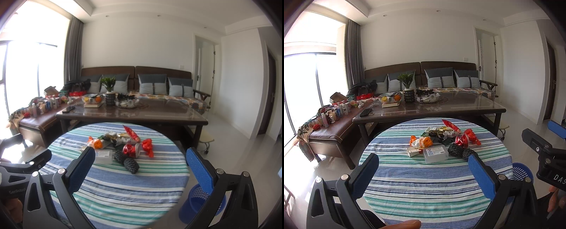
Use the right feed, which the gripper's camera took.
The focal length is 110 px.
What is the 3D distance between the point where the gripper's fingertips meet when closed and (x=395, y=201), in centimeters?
23.3

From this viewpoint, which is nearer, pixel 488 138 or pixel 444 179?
pixel 444 179

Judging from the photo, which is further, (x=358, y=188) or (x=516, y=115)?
(x=516, y=115)

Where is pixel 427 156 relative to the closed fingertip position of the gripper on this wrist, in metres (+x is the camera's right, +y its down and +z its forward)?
(0.016, 0.088, 0.241)

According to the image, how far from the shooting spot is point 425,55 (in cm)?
203.4

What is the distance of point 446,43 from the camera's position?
6.293 ft

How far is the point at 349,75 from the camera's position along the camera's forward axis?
1.727 metres

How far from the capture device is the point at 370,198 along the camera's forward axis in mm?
238

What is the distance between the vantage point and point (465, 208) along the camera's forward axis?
20.3 cm

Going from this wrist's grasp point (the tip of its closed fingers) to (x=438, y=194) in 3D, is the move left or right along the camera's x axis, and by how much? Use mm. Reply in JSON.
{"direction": "right", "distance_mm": 44}

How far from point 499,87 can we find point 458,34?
1.836 metres

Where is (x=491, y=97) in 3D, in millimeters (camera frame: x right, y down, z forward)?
(1263, -453, 1684)

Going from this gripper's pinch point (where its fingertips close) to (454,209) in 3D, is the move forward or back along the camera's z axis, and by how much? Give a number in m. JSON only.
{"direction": "forward", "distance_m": 0.076}

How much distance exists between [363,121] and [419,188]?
0.668 metres

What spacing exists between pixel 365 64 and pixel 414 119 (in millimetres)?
2257

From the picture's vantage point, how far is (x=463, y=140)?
40.4cm

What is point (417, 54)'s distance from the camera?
2020 millimetres

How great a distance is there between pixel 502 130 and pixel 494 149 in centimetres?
104.3

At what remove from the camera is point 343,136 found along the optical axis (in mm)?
729

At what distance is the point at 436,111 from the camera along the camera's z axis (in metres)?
0.754

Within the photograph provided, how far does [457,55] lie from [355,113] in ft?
7.601

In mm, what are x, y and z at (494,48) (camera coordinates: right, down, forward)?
(2074, -2129, 2083)

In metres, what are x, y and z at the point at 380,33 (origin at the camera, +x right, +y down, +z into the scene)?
(-0.992, -2.042, 1.719)

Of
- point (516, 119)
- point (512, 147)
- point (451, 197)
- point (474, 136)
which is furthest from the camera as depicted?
point (516, 119)

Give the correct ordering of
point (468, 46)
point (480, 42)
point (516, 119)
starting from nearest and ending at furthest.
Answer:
point (516, 119)
point (468, 46)
point (480, 42)

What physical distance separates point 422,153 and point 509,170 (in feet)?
1.201

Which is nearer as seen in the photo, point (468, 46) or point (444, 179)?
point (444, 179)
